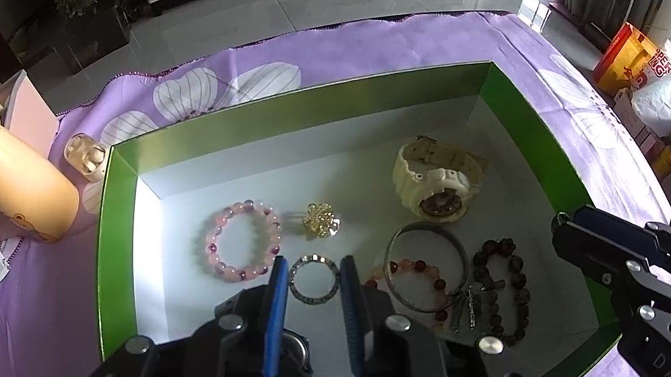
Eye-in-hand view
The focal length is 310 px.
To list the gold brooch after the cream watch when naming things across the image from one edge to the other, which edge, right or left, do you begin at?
right

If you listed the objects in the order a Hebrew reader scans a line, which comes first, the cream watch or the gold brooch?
the cream watch

